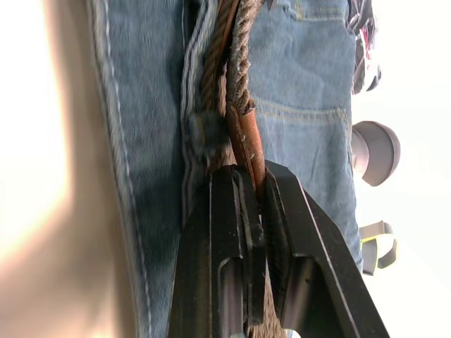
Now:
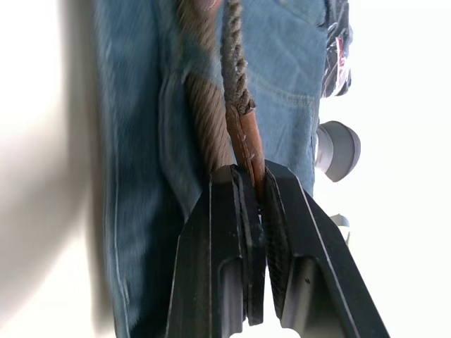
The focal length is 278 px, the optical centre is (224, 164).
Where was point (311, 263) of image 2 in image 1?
on the gripper
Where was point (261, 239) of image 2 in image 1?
on the gripper
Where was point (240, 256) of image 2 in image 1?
on the gripper
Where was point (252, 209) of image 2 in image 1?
on the gripper
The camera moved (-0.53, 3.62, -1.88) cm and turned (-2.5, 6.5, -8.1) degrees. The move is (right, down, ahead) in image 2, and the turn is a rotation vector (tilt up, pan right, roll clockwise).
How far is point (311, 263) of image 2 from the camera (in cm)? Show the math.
Match in image 1: it moves with the camera, so can't triangulate
Depth ~ 5.8 cm
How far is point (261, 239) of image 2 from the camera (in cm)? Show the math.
Match in image 1: it moves with the camera, so can't triangulate
Depth ~ 6.4 cm
